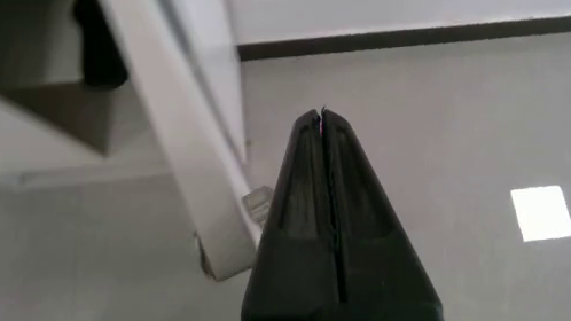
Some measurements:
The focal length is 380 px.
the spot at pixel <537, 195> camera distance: 0.897 m
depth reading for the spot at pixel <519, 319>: 0.865 m
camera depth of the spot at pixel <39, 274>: 0.940 m
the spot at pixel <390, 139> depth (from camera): 0.938 m
